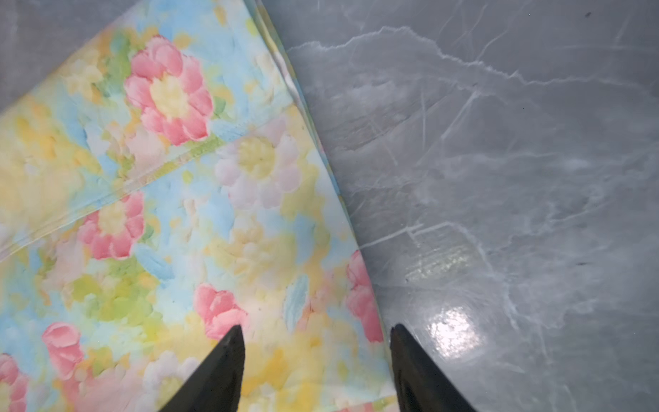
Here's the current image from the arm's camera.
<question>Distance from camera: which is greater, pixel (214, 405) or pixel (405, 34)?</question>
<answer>pixel (405, 34)</answer>
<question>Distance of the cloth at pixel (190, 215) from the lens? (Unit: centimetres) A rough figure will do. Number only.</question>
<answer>13</answer>
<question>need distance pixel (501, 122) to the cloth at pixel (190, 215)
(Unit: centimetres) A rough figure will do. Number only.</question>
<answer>18</answer>
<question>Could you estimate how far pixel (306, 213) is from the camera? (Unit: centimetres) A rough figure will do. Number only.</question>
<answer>13</answer>
